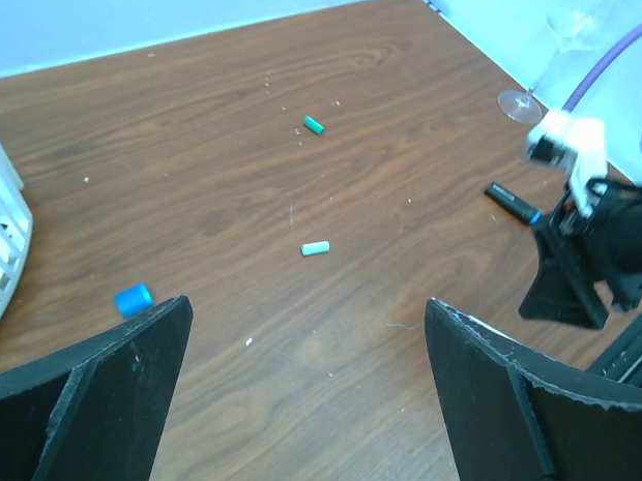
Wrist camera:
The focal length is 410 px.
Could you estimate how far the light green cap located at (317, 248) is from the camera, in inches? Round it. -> Its depth is about 18 in.
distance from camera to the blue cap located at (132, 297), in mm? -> Maybe 392 mm.
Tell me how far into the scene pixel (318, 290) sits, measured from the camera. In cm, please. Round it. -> Depth: 45 cm.
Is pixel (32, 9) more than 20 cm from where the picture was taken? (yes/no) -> yes
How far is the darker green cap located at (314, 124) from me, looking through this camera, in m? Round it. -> About 0.57 m from the camera.
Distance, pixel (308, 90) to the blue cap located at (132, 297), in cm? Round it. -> 39 cm or so.
